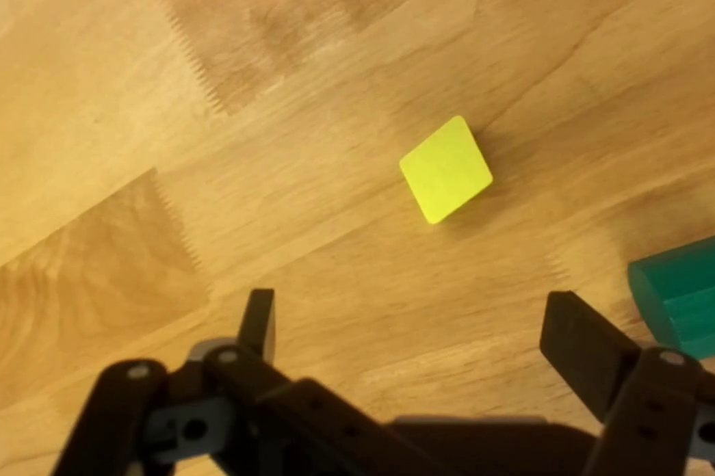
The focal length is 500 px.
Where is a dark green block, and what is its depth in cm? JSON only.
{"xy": [698, 295], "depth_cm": 16.8}
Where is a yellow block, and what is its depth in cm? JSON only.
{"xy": [446, 169], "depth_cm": 19.0}
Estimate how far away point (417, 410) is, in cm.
24.1
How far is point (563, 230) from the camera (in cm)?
21.2
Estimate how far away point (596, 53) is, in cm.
19.9
